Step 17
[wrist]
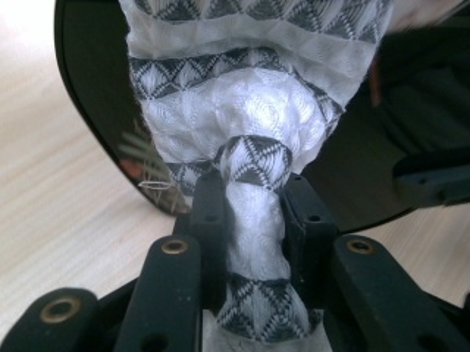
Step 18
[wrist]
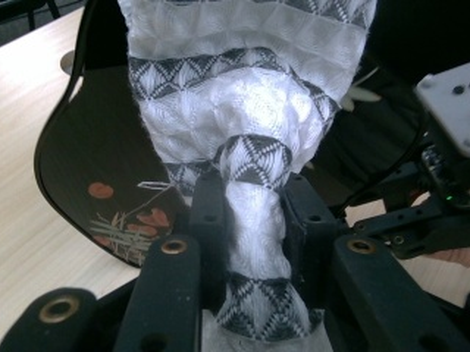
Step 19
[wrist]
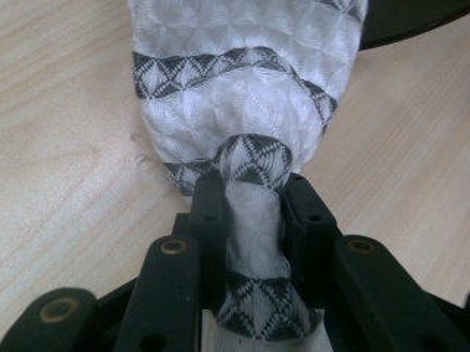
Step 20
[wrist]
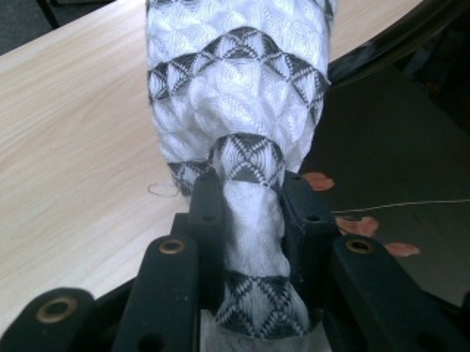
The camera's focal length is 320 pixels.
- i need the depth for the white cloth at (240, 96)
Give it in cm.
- ~7.6 cm.
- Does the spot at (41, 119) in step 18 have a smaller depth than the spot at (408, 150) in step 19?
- No.
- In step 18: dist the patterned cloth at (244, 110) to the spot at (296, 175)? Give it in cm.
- ~2.5 cm.
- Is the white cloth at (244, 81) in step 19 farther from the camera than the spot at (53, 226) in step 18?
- No.
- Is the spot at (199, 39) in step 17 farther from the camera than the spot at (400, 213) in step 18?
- No.
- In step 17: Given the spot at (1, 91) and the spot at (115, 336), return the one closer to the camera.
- The spot at (115, 336).
